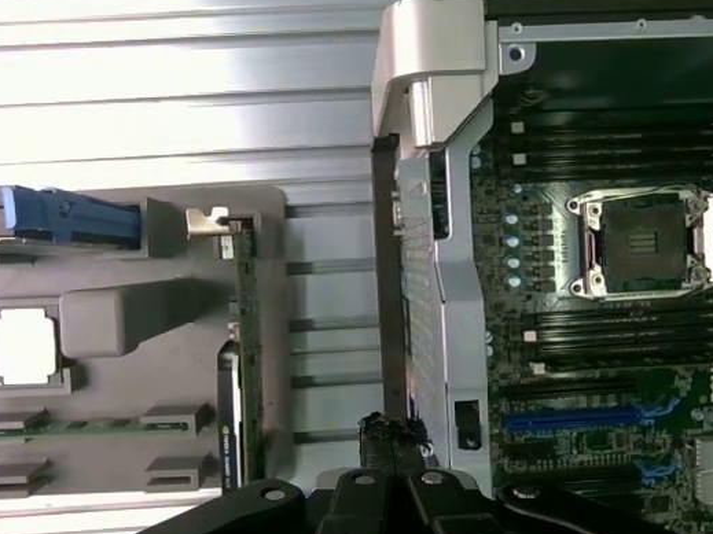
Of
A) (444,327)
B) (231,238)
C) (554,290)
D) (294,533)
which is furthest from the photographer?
(554,290)

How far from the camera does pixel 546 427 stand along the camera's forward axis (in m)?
0.361

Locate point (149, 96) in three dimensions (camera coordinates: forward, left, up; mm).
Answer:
(375, 143, 118)

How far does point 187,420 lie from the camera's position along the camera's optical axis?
34.9 cm

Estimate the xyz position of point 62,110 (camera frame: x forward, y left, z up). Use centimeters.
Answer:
(37.5, 20.3, 10.8)

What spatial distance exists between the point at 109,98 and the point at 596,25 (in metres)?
0.313

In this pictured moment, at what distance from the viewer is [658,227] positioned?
1.179 ft

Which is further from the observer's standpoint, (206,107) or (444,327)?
(206,107)

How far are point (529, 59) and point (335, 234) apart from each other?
193mm

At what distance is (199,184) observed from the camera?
375 millimetres

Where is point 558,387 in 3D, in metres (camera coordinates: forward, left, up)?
(0.361, -0.136, -0.082)

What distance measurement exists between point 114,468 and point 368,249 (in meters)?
0.231

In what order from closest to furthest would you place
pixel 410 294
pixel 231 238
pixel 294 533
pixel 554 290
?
1. pixel 294 533
2. pixel 231 238
3. pixel 410 294
4. pixel 554 290

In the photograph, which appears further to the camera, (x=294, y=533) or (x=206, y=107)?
(x=206, y=107)

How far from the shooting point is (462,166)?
226mm

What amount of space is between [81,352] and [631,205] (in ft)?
1.107

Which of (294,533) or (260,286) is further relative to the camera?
(260,286)

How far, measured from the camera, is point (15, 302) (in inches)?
14.12

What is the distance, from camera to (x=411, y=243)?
0.299m

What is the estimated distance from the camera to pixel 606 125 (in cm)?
35.7

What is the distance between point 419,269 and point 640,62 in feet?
0.467

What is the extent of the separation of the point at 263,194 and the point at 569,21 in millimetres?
224

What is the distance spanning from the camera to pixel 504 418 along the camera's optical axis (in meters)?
0.362
